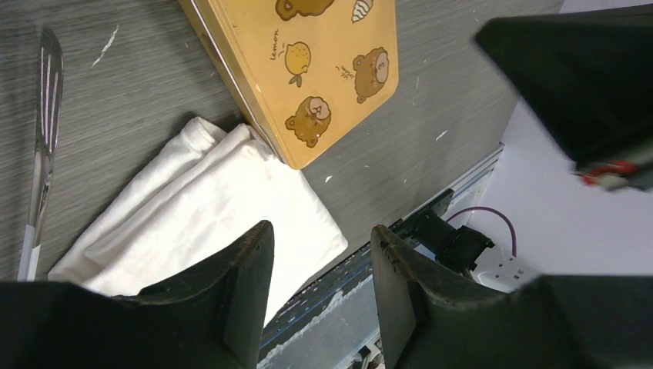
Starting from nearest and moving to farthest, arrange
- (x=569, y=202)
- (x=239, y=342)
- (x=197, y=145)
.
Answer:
(x=239, y=342), (x=197, y=145), (x=569, y=202)

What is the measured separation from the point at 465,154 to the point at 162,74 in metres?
0.572

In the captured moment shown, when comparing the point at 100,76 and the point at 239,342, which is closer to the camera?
the point at 239,342

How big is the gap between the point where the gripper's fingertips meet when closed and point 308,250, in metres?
0.239

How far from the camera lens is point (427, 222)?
0.626m

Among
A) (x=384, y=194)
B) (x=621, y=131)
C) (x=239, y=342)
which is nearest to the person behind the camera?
(x=239, y=342)

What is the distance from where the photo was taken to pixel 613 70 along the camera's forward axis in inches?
5.68

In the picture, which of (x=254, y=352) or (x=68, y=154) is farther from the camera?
(x=68, y=154)

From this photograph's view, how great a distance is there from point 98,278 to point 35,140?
92 millimetres

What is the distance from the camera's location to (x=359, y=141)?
37.3 centimetres

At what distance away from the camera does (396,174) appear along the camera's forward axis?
0.483 meters

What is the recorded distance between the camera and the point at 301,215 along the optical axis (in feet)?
1.120

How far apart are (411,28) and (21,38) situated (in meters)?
0.298

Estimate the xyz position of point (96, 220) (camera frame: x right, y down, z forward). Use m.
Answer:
(-0.150, 0.022, 0.216)

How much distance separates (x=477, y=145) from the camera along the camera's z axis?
25.88 inches

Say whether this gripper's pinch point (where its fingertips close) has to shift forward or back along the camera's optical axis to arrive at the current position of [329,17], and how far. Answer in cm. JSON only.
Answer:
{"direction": "forward", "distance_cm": 4.0}

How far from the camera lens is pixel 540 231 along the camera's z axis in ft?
2.642

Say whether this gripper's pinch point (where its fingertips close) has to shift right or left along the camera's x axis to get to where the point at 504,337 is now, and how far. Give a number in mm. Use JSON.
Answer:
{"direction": "right", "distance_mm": 26}

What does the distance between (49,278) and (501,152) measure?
84.6cm

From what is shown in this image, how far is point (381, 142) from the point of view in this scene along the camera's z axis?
406 mm

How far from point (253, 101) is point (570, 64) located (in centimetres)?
16.0

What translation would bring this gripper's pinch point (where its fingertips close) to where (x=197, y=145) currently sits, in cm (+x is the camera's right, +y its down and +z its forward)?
(-8.5, -4.6, 7.5)

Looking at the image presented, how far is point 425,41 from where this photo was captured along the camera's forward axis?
0.353 m

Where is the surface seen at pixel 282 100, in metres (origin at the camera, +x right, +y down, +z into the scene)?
(-0.026, -0.052, 0.200)

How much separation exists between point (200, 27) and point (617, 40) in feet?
0.641

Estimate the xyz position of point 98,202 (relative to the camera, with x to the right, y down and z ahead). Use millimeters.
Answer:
(-147, 10, 214)

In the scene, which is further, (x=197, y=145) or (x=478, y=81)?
(x=478, y=81)
